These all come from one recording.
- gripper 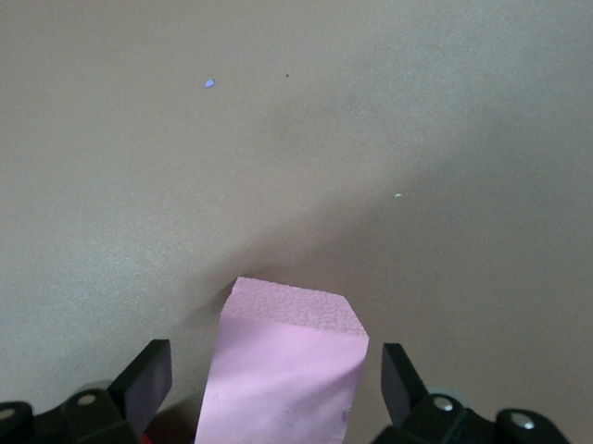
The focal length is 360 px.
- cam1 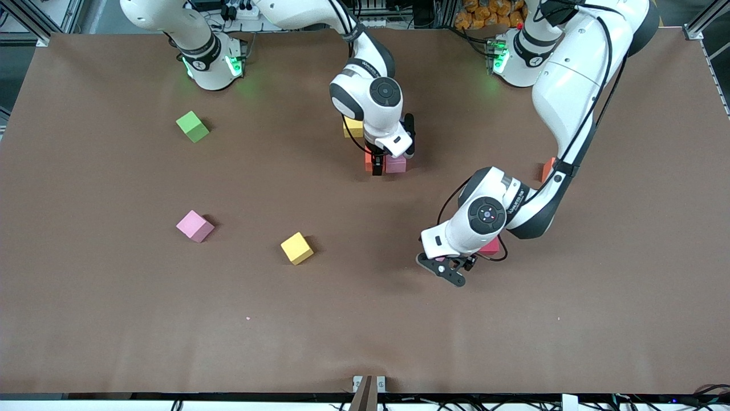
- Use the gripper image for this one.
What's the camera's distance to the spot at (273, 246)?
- 19.5 cm.
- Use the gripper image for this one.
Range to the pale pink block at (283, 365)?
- 13.7 cm.
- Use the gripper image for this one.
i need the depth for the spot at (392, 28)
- 18.6 cm.
